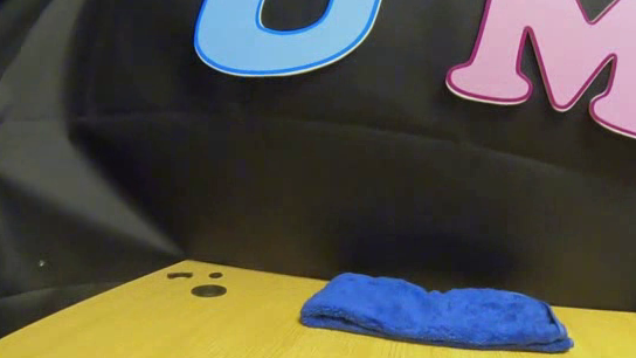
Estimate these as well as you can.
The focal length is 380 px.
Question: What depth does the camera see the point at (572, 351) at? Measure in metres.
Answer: 0.351 metres

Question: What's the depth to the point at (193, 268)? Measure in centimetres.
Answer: 71.5 centimetres

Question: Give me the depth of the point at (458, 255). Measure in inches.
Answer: 22.3 inches

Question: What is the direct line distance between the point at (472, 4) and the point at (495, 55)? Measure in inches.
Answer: 4.4 inches

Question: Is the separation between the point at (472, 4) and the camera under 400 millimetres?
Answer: No

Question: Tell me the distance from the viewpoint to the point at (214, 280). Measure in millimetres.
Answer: 651 millimetres

